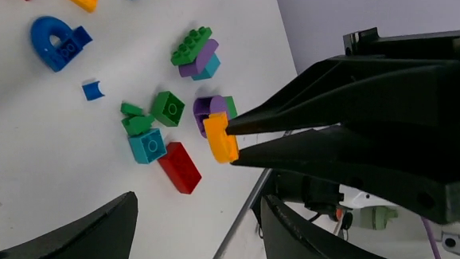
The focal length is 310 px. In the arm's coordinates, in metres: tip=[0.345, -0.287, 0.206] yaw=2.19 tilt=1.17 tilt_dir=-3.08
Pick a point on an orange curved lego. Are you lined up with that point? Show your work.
Orange curved lego: pixel (222, 143)
Going straight down, the gripper lands at: (31, 183)
Error right in the image ≈ 0.020 m
Error up in the image ≈ 0.029 m
Image right, in the arm's axes = (cos(yaw), sin(yaw)) = (cos(2.19), sin(2.19)) = (-0.580, 0.814)
Image up, in the arm's axes = (-sin(yaw), cos(yaw)) = (-0.814, -0.580)
Move = error right × image right + error up × image up = 0.020 × (-0.580, 0.814) + 0.029 × (-0.814, -0.580) = (-0.035, -0.001) m
New position = tip + move = (0.345, -0.287) + (-0.035, -0.001) = (0.310, -0.288) m
Distance to move = √((-0.035)² + (-0.001)²) = 0.035 m
Lined up (within 0.02 m)? 0.035 ≥ 0.02, so no
